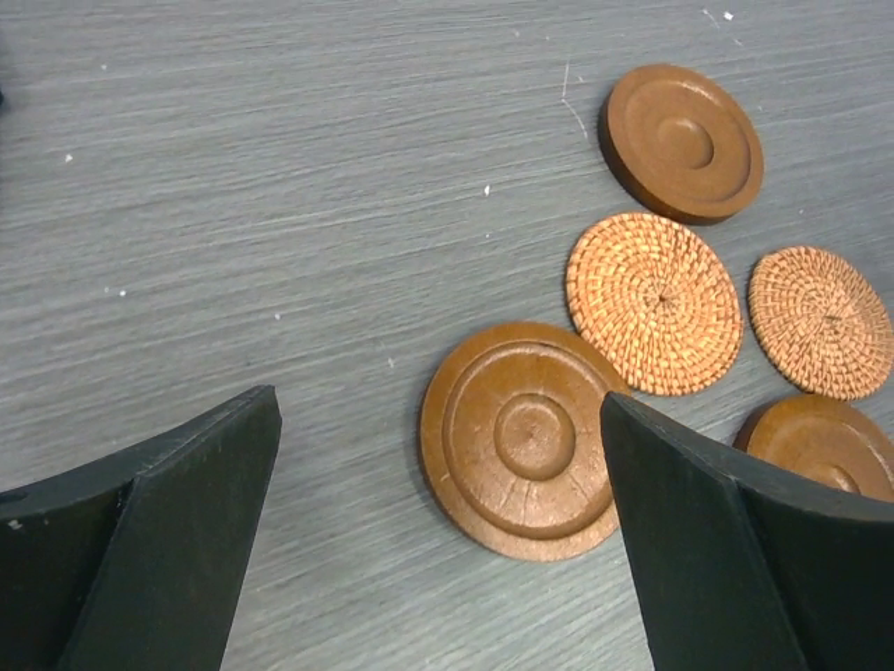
- Robot, how far are your fingertips from the large brown coaster seen at (513, 460), in centimetres? Answer in a sentence.
- The distance from the fingertips to the large brown coaster seen at (513, 460) is 11.3 cm.
- how far is the smaller-looking wooden coaster seen at (815, 436) in front of gripper along the direction its pointing
In centimetres, please. Answer in a sentence.
- The approach-axis offset between the TCP and the smaller-looking wooden coaster seen at (815, 436) is 6.1 cm.
- Along the gripper's forward direction, how far do the fingertips have left to the woven coaster seen at (653, 301), in centimetres? Answer in a sentence.
- Looking down the gripper's axis, the fingertips are behind the woven coaster seen at (653, 301) by 12.2 cm.
- quick check: the smaller-looking wooden coaster seen at (815, 436) left or right of the tool tip
Answer in a sentence.
- Relative to the end effector, the smaller-looking wooden coaster seen at (815, 436) falls on the right.
